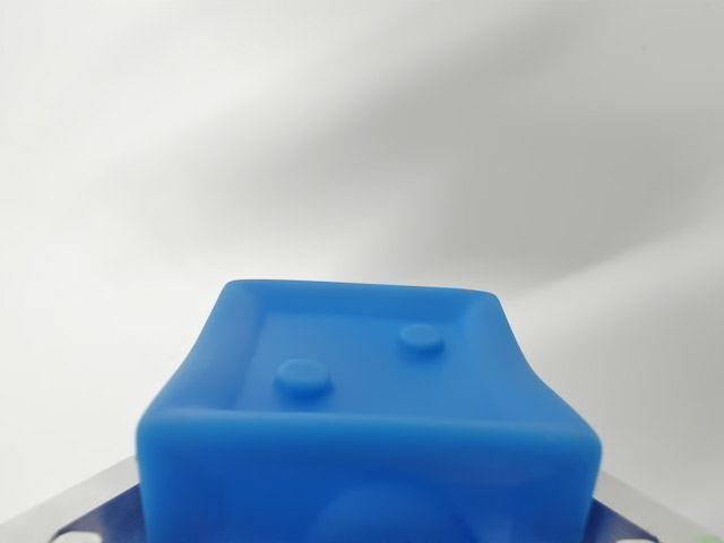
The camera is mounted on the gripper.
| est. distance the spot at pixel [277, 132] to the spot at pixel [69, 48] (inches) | 2.9 |
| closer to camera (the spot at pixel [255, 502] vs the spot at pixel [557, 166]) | spot at pixel [255, 502] |
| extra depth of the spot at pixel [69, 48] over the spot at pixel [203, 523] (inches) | 4.6 |
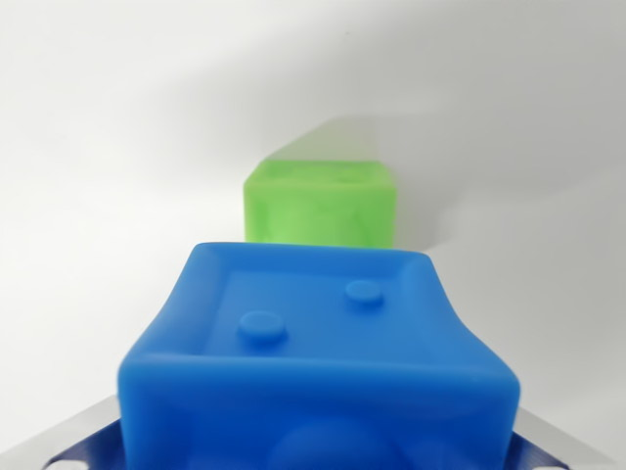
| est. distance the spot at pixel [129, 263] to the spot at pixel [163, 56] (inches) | 3.7 |
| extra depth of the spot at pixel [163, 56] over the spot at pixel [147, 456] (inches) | 5.2 |
